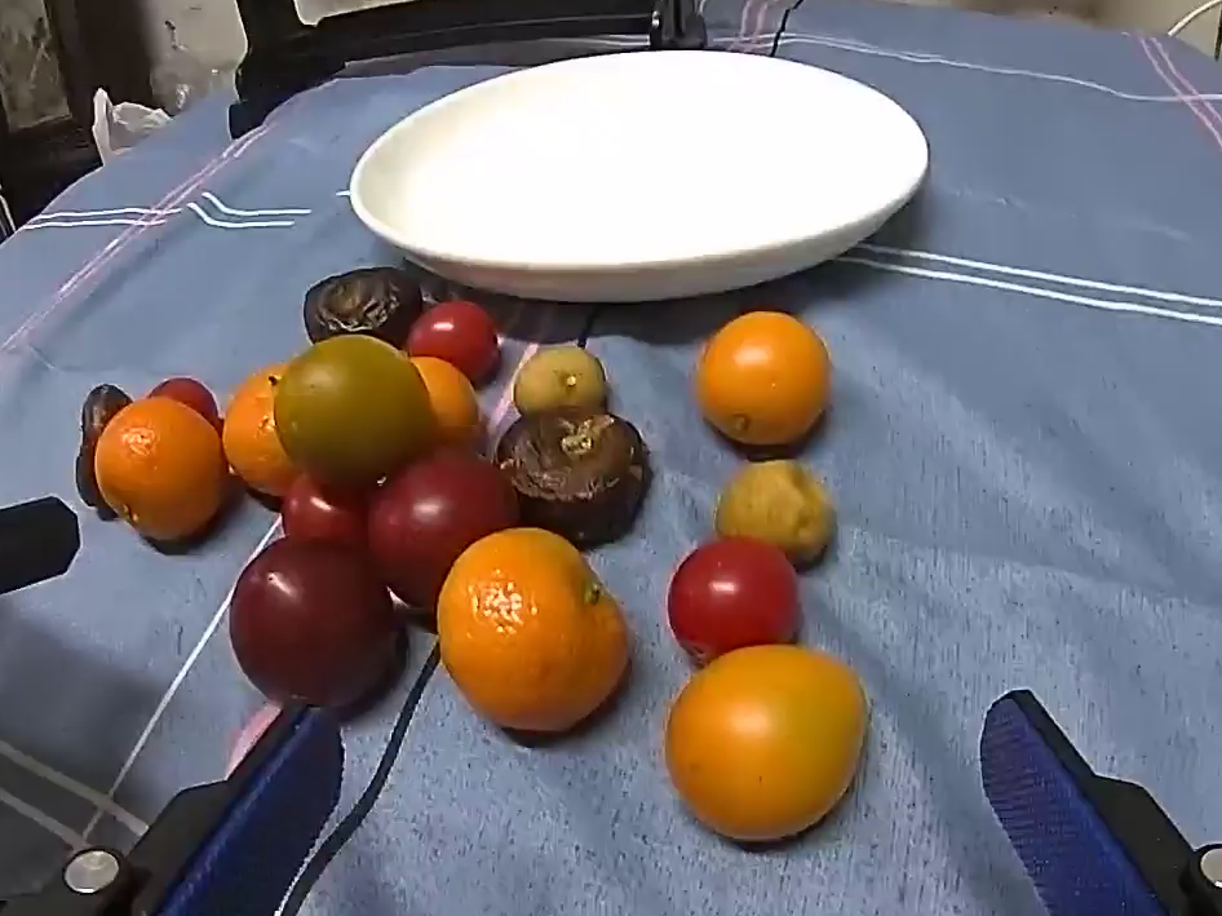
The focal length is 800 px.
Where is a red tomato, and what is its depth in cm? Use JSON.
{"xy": [736, 587], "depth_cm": 16.8}
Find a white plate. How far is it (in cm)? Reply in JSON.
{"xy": [607, 178], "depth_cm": 36.1}
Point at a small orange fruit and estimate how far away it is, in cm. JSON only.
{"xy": [162, 476], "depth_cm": 20.0}
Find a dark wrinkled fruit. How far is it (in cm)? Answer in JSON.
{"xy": [579, 476], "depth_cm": 20.5}
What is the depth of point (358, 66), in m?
0.583
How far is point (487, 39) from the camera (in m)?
0.513
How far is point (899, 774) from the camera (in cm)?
15.7
